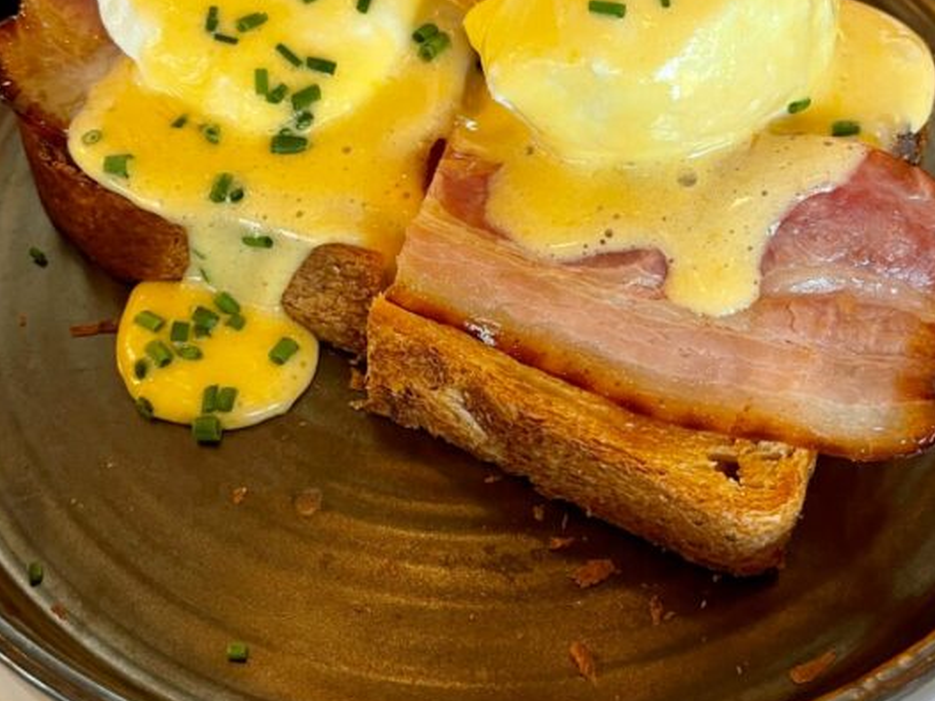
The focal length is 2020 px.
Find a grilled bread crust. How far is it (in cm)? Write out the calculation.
Position in the image: (588, 446)
Opposite edges: (369, 352), (792, 533)
Apparent size = √((792 - 369)² + (533 - 352)²) = 460 px
True size ≈ 7.8 cm
Depth = focal length × true size / apparent size = 2020 × 7.8 / 460 = 34.3 cm
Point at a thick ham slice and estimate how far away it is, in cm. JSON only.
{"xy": [753, 359], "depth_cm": 34.6}
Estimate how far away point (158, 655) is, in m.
0.33
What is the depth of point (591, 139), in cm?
34.7
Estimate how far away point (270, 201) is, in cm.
36.6
